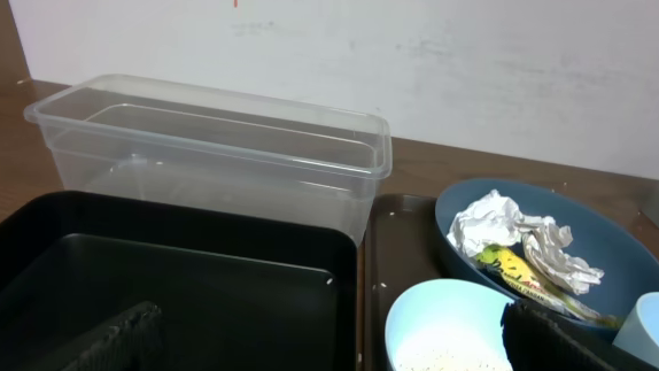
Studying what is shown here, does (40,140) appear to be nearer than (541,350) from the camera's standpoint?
No

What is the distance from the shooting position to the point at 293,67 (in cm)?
58.5

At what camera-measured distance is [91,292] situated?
284 mm

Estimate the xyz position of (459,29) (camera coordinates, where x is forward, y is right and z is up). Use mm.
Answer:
(534, 187, 224)

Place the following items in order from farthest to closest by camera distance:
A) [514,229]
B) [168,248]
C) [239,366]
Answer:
[514,229] → [168,248] → [239,366]

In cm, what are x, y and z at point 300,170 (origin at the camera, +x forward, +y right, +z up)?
(31.1, -2.4, 1.2)

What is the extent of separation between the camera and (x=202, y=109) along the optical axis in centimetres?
43.4

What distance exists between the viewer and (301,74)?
589 millimetres

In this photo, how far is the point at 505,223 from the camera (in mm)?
374

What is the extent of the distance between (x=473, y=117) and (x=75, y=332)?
22.47 inches

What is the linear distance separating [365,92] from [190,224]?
37.0 centimetres

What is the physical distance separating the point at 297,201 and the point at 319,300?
0.285ft

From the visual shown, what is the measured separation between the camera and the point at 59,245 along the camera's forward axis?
1.054 ft

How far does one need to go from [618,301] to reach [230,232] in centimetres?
35.0

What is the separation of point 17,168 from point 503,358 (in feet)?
1.696

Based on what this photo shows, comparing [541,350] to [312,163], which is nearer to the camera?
[541,350]

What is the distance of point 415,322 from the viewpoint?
0.897 feet

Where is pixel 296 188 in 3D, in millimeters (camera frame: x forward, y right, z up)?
(323, -28, -3)

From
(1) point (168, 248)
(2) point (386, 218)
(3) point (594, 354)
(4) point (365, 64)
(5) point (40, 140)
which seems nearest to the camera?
(3) point (594, 354)

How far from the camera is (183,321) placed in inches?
10.77

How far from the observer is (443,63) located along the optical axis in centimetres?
55.9

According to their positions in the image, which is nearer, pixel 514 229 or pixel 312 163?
pixel 312 163

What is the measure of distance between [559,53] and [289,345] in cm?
54.6
